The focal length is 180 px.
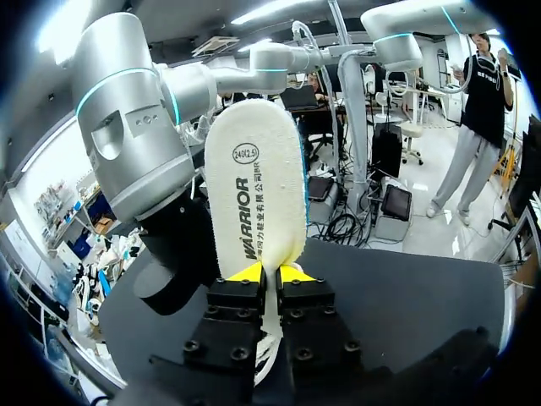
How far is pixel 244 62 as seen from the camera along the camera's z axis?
5070 mm

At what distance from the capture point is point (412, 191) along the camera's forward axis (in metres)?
1.402

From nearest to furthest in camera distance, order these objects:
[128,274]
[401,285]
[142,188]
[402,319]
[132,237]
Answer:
1. [142,188]
2. [402,319]
3. [401,285]
4. [128,274]
5. [132,237]

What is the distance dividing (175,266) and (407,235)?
145.0 centimetres

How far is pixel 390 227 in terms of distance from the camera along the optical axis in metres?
0.936

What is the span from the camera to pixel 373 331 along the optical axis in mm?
217

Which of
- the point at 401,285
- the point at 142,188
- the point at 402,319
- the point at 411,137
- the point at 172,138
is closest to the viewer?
the point at 142,188

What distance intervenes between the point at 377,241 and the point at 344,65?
42.05 inches

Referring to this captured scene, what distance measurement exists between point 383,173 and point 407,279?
3.744 ft

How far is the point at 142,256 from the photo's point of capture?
526mm

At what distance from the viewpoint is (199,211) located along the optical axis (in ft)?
0.553

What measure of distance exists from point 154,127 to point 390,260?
1.501ft

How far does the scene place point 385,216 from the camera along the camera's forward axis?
91.3 cm

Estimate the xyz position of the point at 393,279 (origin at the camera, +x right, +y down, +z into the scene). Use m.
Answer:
(0.253, 0.169, 0.281)

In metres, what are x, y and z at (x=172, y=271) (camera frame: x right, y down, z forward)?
(-0.089, 0.065, 0.131)

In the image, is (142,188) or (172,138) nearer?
(142,188)

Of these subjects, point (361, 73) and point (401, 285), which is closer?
point (401, 285)

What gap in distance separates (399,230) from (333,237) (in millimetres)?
459

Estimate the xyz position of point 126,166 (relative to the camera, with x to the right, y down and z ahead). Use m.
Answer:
(-0.111, -0.025, 0.101)

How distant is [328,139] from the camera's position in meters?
2.337

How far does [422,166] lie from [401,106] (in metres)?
3.059

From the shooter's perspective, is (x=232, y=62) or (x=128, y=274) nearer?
(x=128, y=274)

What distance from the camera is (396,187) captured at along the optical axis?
1.019 meters
